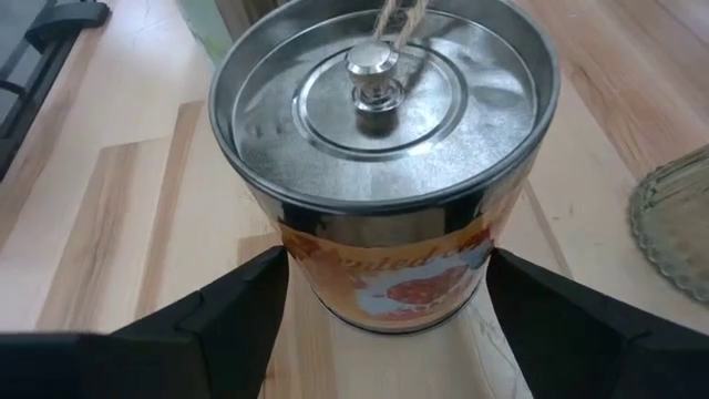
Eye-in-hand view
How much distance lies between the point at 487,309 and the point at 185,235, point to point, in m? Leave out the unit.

0.132

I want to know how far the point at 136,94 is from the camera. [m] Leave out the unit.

0.224

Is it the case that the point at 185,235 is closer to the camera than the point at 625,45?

Yes.

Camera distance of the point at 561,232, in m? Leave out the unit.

0.145

